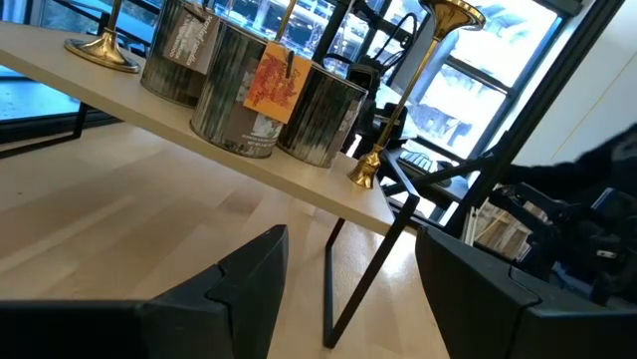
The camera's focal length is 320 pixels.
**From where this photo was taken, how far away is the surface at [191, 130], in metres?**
Around 0.269 metres.

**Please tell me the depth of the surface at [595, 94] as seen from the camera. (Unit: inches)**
Roughly 114.6 inches from the viewpoint.

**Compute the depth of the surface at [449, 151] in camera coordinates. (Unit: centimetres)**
I'd estimate 348.1 centimetres.

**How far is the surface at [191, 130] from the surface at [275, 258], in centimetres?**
About 21.6 centimetres, straight-line.

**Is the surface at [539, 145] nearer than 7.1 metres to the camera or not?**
Yep.

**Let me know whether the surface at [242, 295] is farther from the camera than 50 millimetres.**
Yep.

